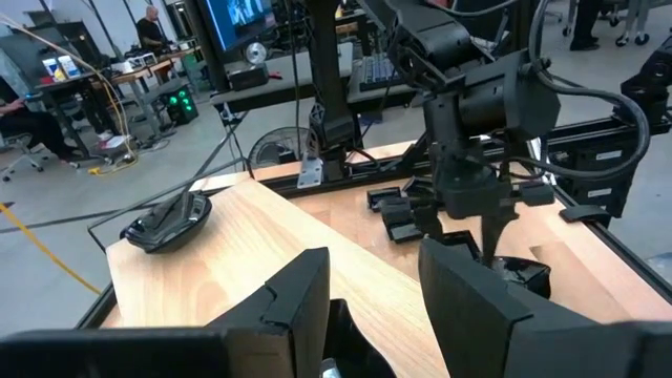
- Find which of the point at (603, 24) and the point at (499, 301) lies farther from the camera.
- The point at (603, 24).
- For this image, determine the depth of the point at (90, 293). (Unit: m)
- 1.94 m.
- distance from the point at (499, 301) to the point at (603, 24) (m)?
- 5.48 m.
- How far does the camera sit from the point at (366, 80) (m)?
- 1.07 m.
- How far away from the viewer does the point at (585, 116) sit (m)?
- 2.44 m.
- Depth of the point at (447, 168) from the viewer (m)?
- 0.34 m.
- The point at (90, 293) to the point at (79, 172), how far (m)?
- 2.42 m.
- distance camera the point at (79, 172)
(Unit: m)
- 3.72 m.
